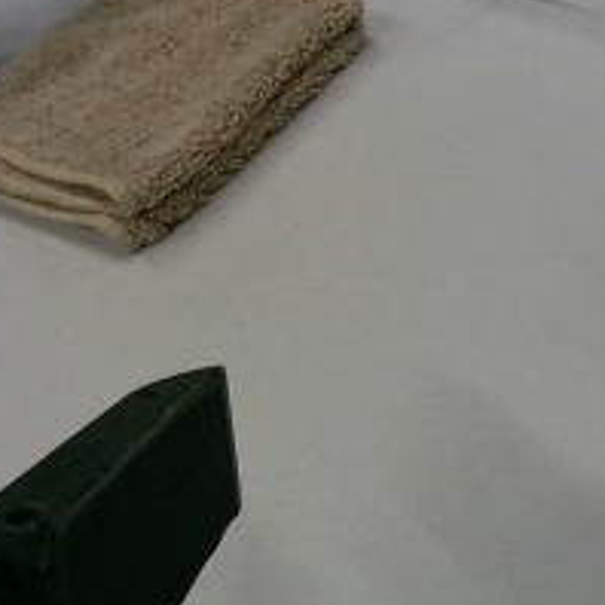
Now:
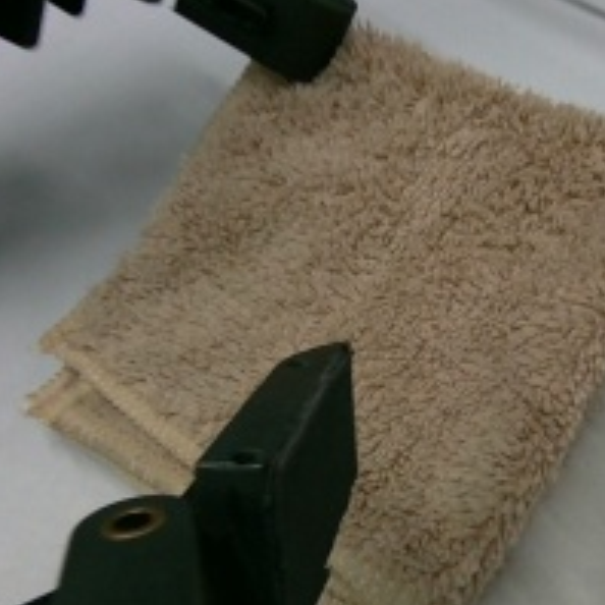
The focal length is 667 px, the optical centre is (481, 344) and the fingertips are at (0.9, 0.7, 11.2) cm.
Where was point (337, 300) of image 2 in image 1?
[128, 84]
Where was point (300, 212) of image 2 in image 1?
[116, 42]
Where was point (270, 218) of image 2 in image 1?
[97, 47]
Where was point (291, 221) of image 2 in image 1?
[110, 47]
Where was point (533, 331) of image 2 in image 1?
[238, 80]
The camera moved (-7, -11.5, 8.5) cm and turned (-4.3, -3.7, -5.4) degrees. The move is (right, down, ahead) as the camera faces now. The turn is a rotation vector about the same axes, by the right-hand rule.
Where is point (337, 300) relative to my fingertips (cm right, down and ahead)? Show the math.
Match in image 1: (128, 84)
Lens distortion: small
Without the rotation = (128, 84) rotated by (4.3, 3.7, 5.4) degrees = (199, 3)
Shift in y = 3 - 300 = -297 px
Pixels from centre = 3 - 344 = -341 px
Depth = (focal length * move down - pixels from centre * move ahead) / shift = (667 * (-11.5) - (-341) * 8.5) / (-297) = (-7670.5 - (-2898.5)) / (-297) = -4772 / (-297) = 16.1 cm
Right of the camera = (x - centre x) * depth / focal length = (337 - 481) * 16.1 / 667 = -3.5 cm
Down from the camera = (y - centre y) * depth / focal length = (300 - 344) * 16.1 / 667 = -1.1 cm
Offset = (right, down, depth) - fingertips = (-3.5, -1.1, 16.1) - (0.9, 0.7, 11.2) = (-4.4, -1.8, 4.9) cm
If I closed now, would that point be between the fingertips? no
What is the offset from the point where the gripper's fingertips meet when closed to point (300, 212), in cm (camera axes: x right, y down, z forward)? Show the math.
Match in image 1: (116, 42)
Lens distortion: small
Without the rotation = (116, 42) rotated by (4.3, 3.7, 5.4) degrees = (189, -42)
Shift in y = -42 - 212 = -254 px
Pixels from centre = -42 - 344 = -386 px
Depth = (focal length * move down - pixels from centre * move ahead) / shift = (667 * (-11.5) - (-386) * 8.5) / (-254) = (-7670.5 - (-3281)) / (-254) = -4389.5 / (-254) = 17.3 cm
Right of the camera = (x - centre x) * depth / focal length = (300 - 481) * 17.3 / 667 = -4.7 cm
Down from the camera = (y - centre y) * depth / focal length = (212 - 344) * 17.3 / 667 = -3.4 cm
Offset = (right, down, depth) - fingertips = (-4.7, -3.4, 17.3) - (0.9, 0.7, 11.2) = (-5.6, -4.1, 6.1) cm
If I closed now, would that point be between the fingertips? no
